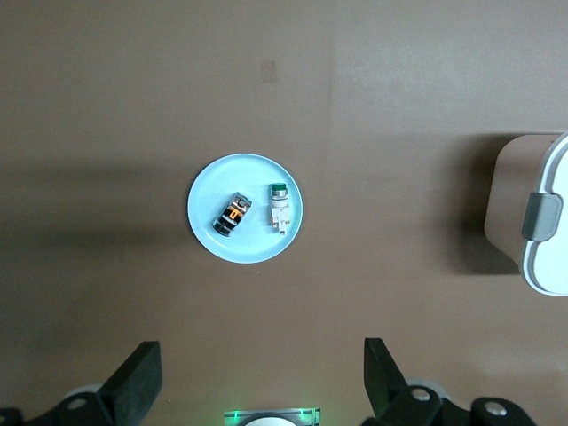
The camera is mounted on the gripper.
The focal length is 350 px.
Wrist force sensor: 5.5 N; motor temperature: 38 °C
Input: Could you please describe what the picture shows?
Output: The picture shows a brownish surface holding a round light blue plate with a black-and-orange item and a white-and-green item on it, with a lidded container partly visible at the right and dark gripper parts along the bottom edge.
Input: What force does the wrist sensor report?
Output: 5.5 N
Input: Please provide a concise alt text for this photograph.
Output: Two small objects rest on a light blue plate, viewed from above by a robot's camera.
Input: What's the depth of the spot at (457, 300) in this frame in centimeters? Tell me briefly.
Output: Maybe 64.8cm.
